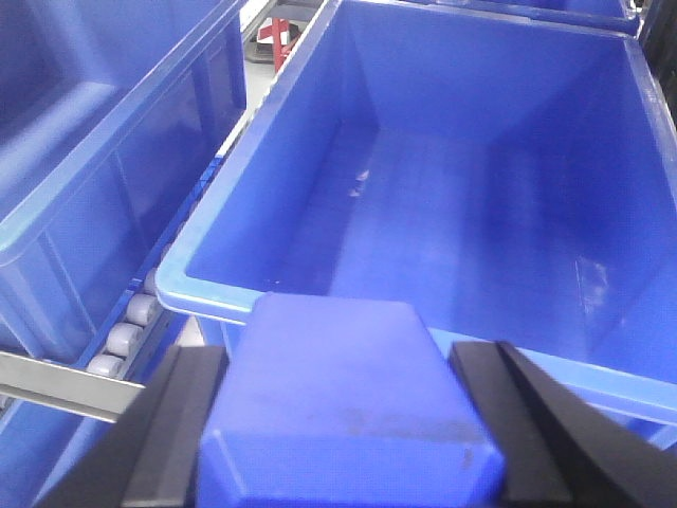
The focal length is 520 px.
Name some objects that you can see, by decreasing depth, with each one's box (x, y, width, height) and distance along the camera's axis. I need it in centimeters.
1. blue plastic bin: [157, 0, 520, 424], 65.7 cm
2. blue plastic bin: [0, 0, 244, 362], 37.9 cm
3. blue plastic bin: [197, 294, 305, 214], 7.4 cm

